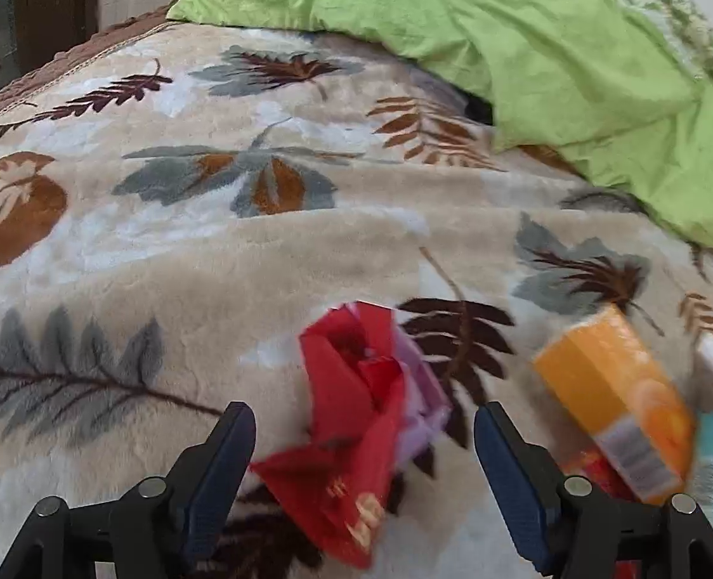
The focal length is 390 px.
Give me the depth of the spot at <661, 299>. Tell me briefly.

Looks like 270 mm.

Next: the spot at <136, 430> or the spot at <502, 396>, which is closer to the camera? Tell me briefly.

The spot at <136, 430> is nearer.

So which is further, the spot at <326, 561> or the spot at <248, 342>? Tell me briefly.

The spot at <248, 342> is further away.

How far from the spot at <136, 430> is the spot at <248, 342>? Tell me briefly.

The distance is about 58 mm.

please estimate depth for the spot at <405, 555>
Tell me briefly.

Somewhere near 114 mm.

